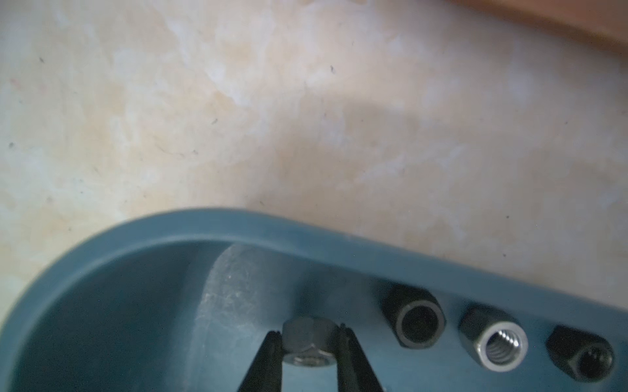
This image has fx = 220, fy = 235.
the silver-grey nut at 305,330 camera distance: 9.0 cm
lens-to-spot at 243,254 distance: 10.8 cm
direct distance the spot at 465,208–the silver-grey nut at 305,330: 9.2 cm
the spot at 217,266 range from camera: 10.8 cm
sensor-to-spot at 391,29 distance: 9.6 cm
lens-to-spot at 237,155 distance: 10.2 cm
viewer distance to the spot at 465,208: 10.7 cm
